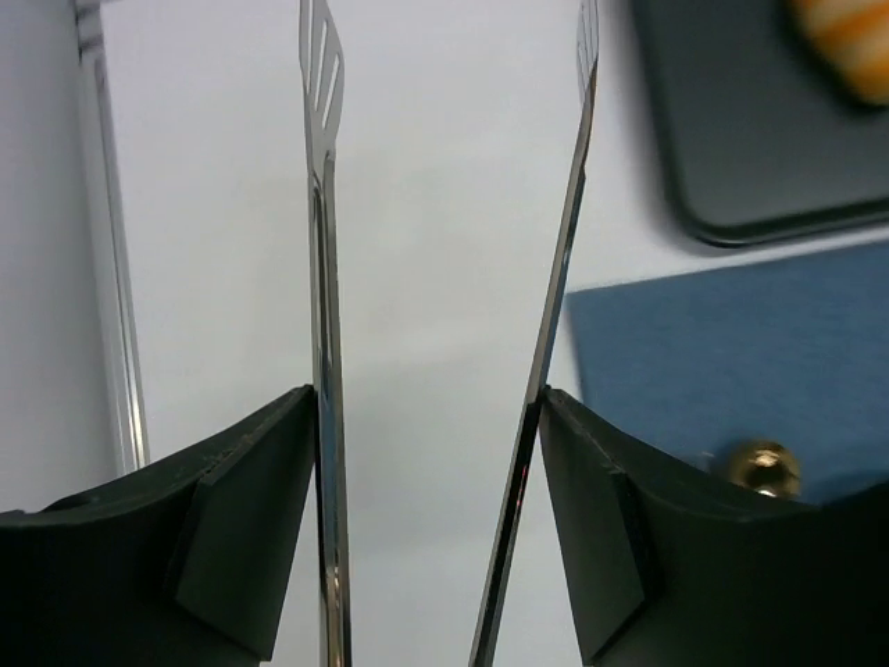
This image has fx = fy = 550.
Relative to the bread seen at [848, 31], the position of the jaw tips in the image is lower.
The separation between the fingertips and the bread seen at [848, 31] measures 30.1 cm.
